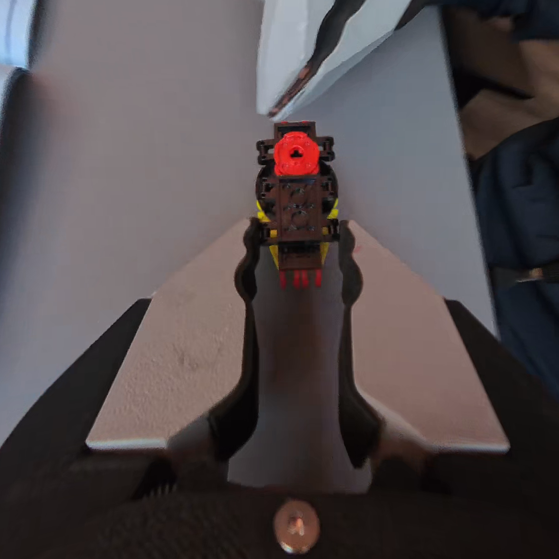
> Work out which of the point at x=182, y=338 and the point at x=329, y=109 is closer to the camera.
The point at x=182, y=338
> What depth would a depth sensor at the camera report for the point at x=535, y=386?
~71 millimetres
> Could you figure out which of the point at x=485, y=233 and the point at x=416, y=342 is farther away?
The point at x=485, y=233
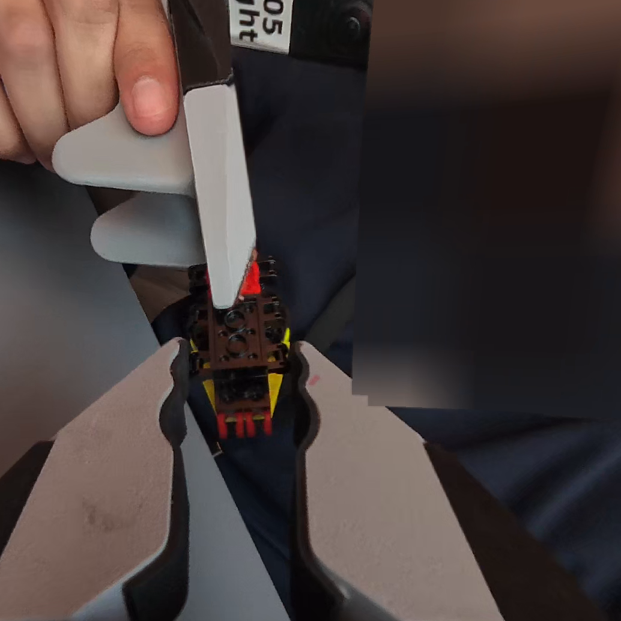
> Work out which of the point at x=272, y=41 and the point at x=224, y=417 is closer to the camera.
The point at x=224, y=417
> What depth would a depth sensor at the camera report for the point at x=169, y=548?
~66 millimetres
> Could you figure out which of the point at x=480, y=572 and the point at x=248, y=283 is farther away?
The point at x=248, y=283
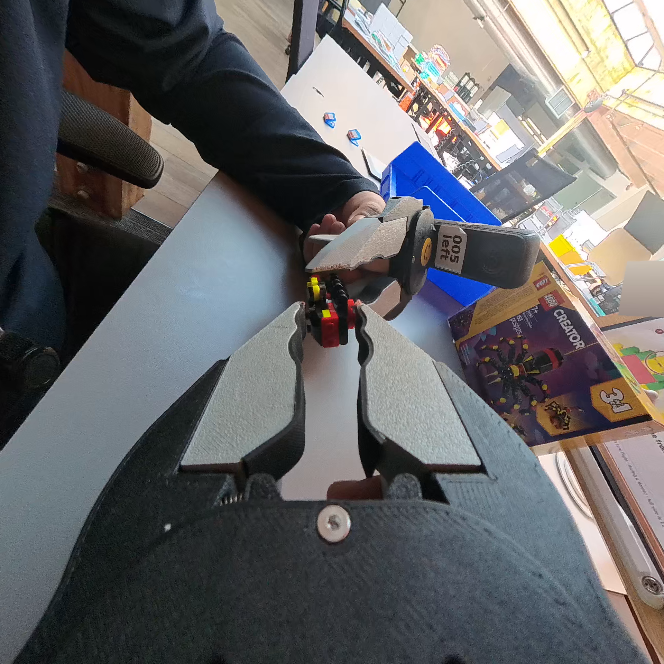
> Work out which of the point at x=94, y=397 and the point at x=636, y=508 is closer to the camera.
The point at x=94, y=397
> What depth would a depth sensor at the camera report for the point at x=212, y=387?
~84 millimetres
> Could you figure out which of the point at x=223, y=7 and the point at x=319, y=207 is farther away?
The point at x=223, y=7
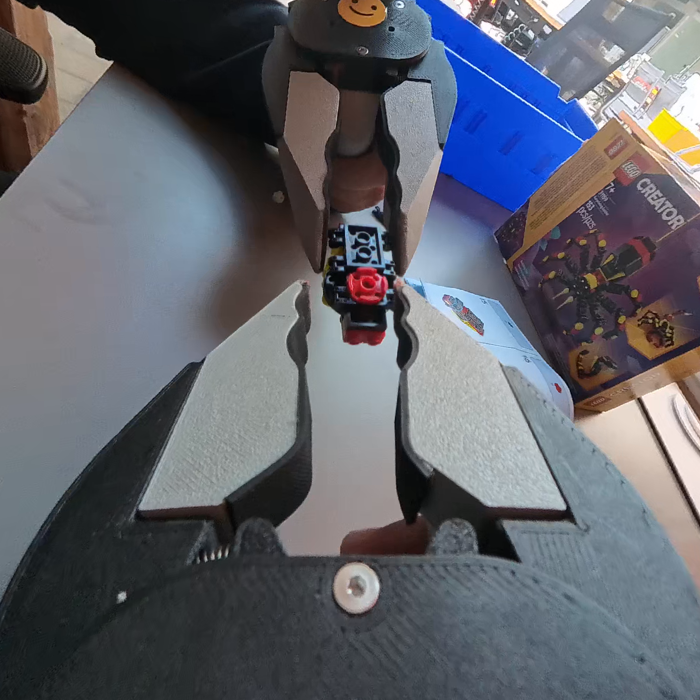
> Work out which of the point at x=695, y=405 and the point at x=311, y=199 is closer to the camera.
The point at x=311, y=199
> What depth would a depth sensor at the camera report for the point at x=517, y=189?
~437 millimetres
> Could you figure out which of the point at x=592, y=300 and the point at x=206, y=41 is farther away?
The point at x=592, y=300
